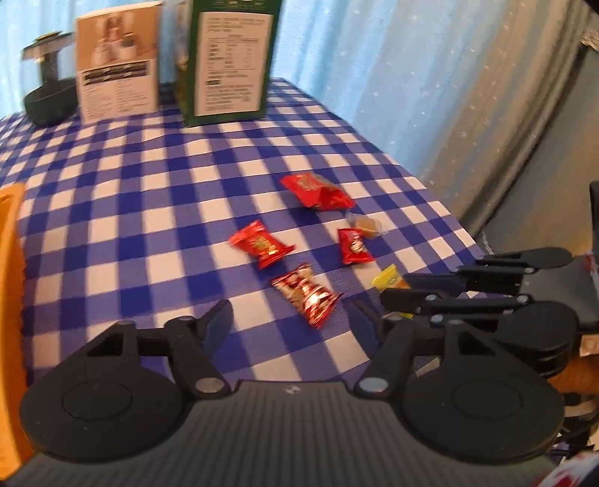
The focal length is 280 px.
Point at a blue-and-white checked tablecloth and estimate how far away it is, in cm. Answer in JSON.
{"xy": [149, 209], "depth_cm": 24.3}
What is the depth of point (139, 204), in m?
0.245
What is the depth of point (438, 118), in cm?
82.2
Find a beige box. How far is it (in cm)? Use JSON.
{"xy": [115, 63], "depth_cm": 29.5}
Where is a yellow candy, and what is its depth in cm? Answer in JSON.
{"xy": [387, 279], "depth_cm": 21.3}
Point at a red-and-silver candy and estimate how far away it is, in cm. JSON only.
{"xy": [305, 294], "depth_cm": 20.7}
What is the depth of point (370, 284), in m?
0.237
